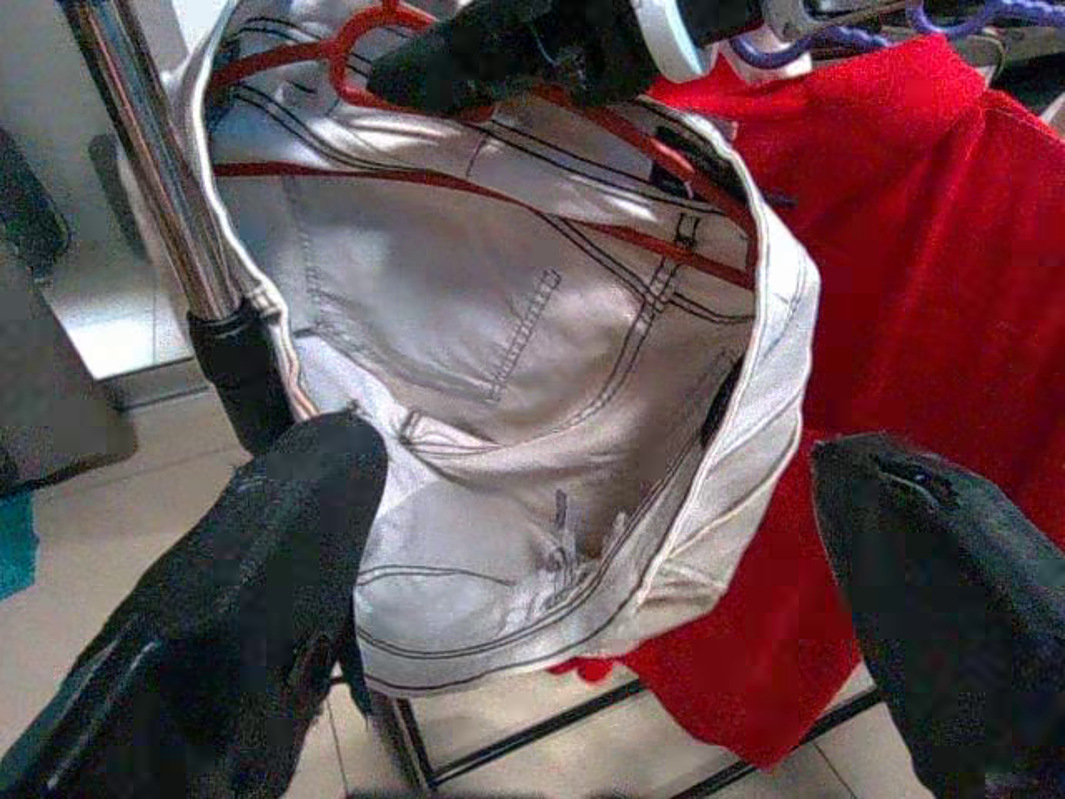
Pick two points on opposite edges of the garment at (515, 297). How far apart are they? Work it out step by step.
Physical size ~ 22.4 cm
Edges: (284, 376), (771, 210)
Apparent size = sqrt((771 - 284)**2 + (376 - 210)**2) = 515 px
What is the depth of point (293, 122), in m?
0.33
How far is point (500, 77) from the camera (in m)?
0.25
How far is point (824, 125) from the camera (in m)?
0.34
